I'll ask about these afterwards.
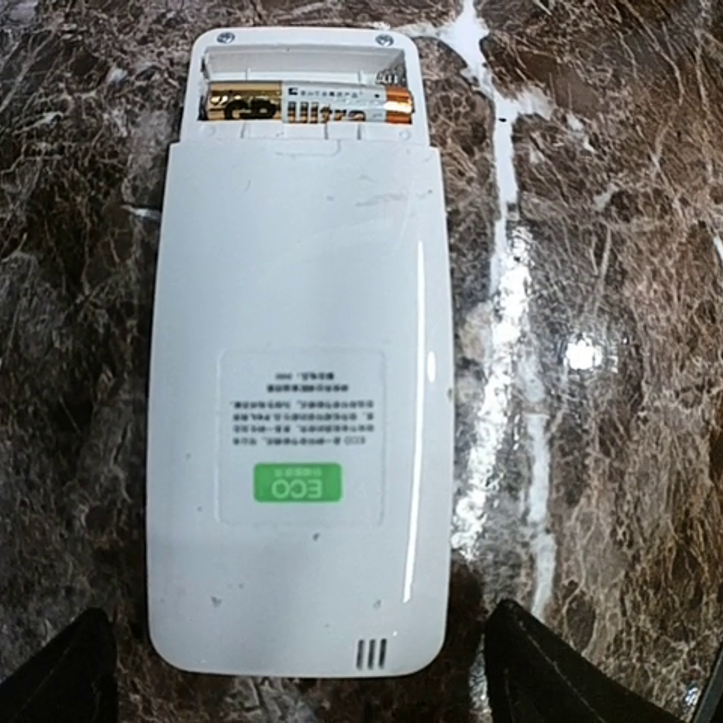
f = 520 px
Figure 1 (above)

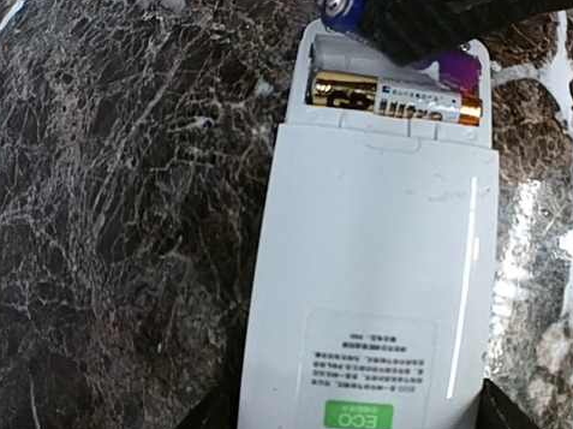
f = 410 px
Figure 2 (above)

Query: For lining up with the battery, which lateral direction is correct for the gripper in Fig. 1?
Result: Left.
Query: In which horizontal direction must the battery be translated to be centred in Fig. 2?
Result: Left.
